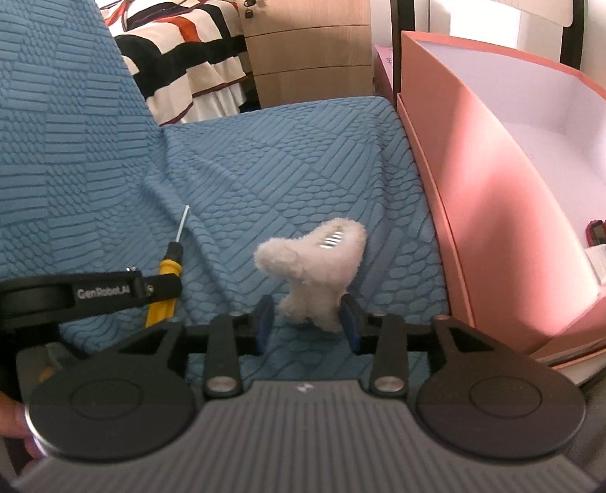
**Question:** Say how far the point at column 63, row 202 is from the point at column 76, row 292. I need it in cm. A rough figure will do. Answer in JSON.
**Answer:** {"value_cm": 20}

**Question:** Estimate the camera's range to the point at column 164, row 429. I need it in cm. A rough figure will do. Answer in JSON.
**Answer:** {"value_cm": 4}

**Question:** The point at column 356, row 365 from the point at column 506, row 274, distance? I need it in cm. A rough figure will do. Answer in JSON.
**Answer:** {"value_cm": 10}

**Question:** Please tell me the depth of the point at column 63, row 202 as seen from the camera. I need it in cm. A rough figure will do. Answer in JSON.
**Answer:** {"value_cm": 23}

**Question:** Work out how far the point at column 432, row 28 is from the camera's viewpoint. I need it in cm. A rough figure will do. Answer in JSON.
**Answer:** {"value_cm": 90}

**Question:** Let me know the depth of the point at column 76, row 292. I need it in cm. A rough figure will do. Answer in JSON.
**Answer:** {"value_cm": 12}

